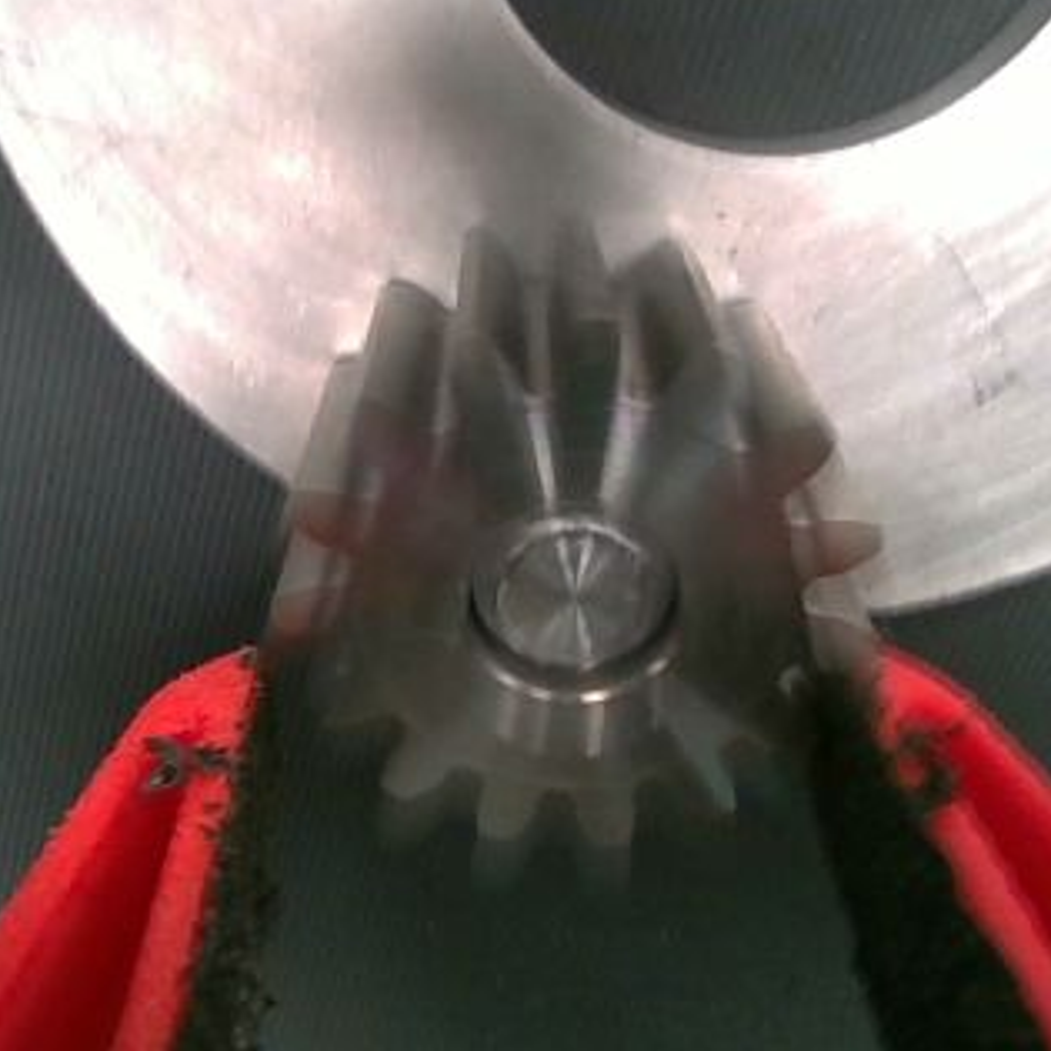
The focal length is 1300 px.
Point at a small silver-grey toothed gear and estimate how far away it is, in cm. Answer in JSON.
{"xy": [562, 568], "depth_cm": 8.7}
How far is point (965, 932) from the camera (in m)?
0.068
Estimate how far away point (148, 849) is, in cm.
7.6
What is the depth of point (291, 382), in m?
0.116
